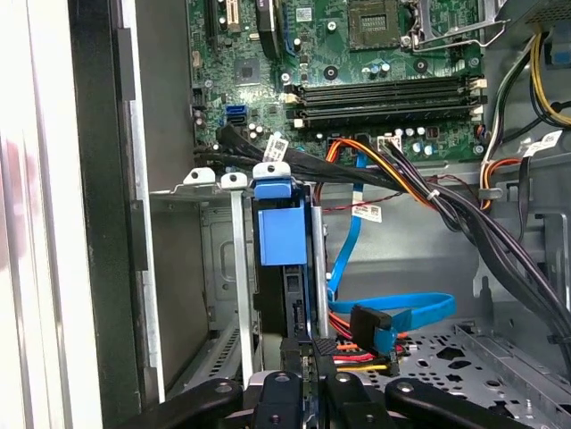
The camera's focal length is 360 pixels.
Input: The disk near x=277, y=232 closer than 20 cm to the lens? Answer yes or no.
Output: Yes.
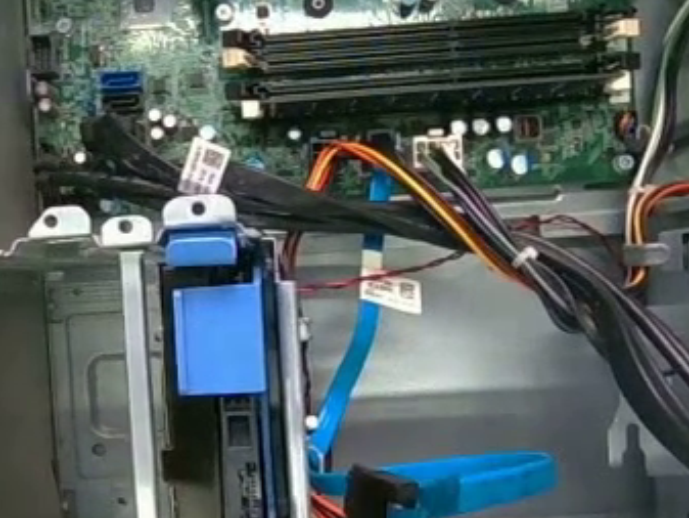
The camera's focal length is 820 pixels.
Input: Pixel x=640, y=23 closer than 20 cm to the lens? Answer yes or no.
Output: No.
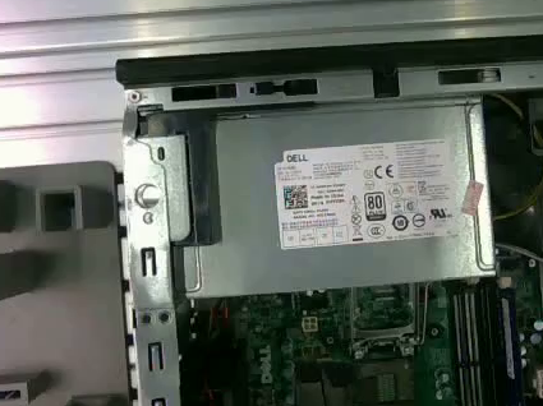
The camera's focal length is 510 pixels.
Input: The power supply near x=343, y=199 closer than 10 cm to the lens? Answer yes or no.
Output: No.
